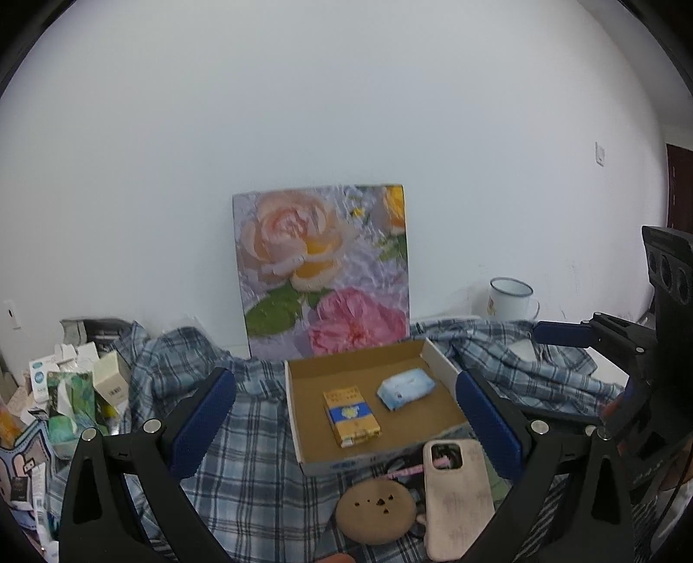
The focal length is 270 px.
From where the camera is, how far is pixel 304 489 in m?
0.236

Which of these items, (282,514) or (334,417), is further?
(334,417)

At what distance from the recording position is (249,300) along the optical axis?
1.413 ft

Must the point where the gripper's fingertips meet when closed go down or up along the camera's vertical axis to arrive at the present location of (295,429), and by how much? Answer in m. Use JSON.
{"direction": "down", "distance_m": 0.123}

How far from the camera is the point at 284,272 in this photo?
434mm

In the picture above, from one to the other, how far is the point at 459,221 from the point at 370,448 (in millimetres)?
477

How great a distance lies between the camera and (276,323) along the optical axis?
1.459 feet

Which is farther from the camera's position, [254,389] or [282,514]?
[254,389]

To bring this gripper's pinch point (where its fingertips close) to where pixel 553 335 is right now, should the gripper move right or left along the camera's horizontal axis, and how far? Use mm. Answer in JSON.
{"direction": "right", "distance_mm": 166}

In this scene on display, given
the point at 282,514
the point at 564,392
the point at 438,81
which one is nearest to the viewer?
the point at 282,514

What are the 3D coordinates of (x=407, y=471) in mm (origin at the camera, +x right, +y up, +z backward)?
(67, -197, -238)

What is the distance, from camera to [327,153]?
420 mm

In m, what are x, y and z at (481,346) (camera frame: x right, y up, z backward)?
(0.239, -0.096, -0.419)

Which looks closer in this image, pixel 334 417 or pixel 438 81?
pixel 334 417

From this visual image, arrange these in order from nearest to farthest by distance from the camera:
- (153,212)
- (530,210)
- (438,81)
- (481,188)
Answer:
1. (153,212)
2. (438,81)
3. (481,188)
4. (530,210)

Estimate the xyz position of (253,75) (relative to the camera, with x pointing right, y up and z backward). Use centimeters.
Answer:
(-16.4, 38.2, -33.1)

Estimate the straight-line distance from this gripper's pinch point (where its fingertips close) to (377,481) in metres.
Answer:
0.198

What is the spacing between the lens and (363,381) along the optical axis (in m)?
0.402

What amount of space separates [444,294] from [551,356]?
0.289 m

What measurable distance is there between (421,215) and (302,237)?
0.244 meters

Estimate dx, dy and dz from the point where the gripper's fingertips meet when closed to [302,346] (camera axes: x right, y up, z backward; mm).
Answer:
(-77, -61, -328)

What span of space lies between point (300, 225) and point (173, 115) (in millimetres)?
327

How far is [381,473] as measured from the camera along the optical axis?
0.256m

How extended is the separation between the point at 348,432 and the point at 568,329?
26.3 cm

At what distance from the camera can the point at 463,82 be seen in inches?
16.13

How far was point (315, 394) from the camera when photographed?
375mm

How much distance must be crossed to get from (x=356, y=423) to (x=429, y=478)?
120 millimetres
